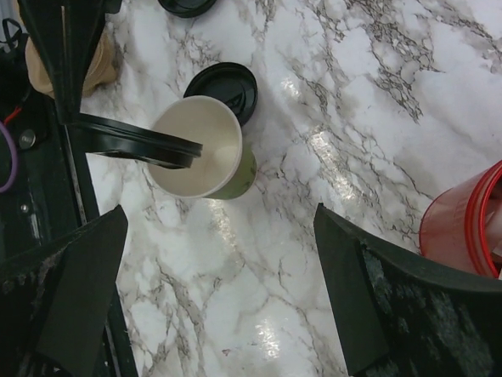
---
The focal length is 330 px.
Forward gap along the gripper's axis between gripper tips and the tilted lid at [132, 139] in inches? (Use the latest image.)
2.3 inches.
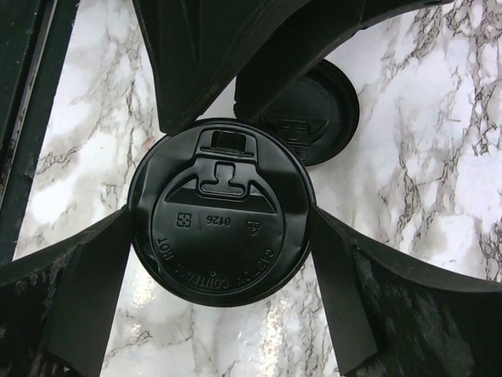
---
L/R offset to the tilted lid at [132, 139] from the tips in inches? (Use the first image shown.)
2.0 inches left.
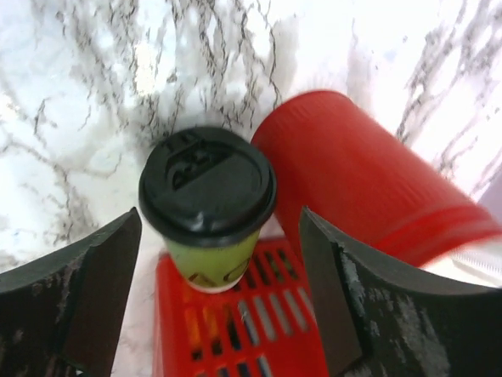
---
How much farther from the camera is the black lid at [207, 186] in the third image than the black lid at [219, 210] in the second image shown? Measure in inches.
2.4 inches.
